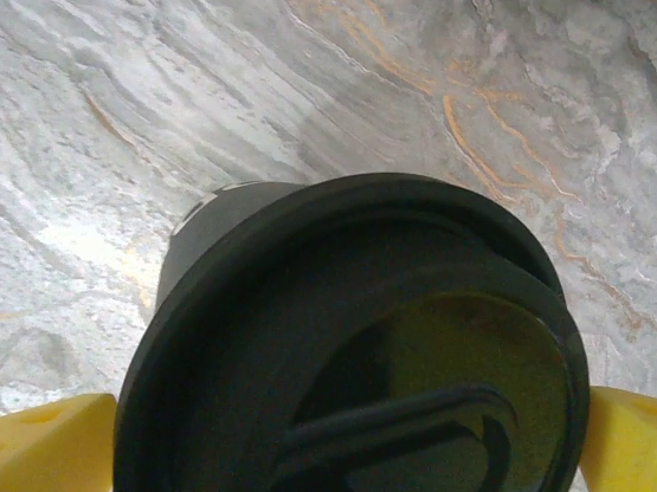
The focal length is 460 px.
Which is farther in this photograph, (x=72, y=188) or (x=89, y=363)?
(x=89, y=363)

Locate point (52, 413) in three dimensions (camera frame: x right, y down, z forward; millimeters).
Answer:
(-49, 30, 83)

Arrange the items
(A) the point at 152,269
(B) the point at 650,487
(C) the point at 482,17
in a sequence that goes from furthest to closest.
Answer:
(A) the point at 152,269 → (C) the point at 482,17 → (B) the point at 650,487

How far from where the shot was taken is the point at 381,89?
0.570 ft

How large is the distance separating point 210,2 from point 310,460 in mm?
155

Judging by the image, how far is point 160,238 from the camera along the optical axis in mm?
187

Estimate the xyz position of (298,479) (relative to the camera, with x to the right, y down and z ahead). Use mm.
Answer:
(-5, 39, 77)

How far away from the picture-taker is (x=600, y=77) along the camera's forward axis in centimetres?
17.4

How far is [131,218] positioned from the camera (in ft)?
0.606

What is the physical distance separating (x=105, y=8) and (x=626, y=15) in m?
0.192

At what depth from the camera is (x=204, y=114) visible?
17.4 centimetres

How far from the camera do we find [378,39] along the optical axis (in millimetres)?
169

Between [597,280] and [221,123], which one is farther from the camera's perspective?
[597,280]

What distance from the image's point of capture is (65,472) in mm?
79

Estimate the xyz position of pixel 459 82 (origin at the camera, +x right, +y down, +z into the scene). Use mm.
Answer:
(50, -63, 174)

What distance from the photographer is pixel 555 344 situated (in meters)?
0.091

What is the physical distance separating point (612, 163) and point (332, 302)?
162 millimetres

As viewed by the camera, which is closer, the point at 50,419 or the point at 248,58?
the point at 50,419

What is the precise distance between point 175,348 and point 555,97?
6.57 inches

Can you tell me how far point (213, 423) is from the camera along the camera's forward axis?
8.0 centimetres

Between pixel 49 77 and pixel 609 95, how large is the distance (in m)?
0.213

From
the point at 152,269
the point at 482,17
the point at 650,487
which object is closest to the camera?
the point at 650,487

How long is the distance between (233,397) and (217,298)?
1.8cm
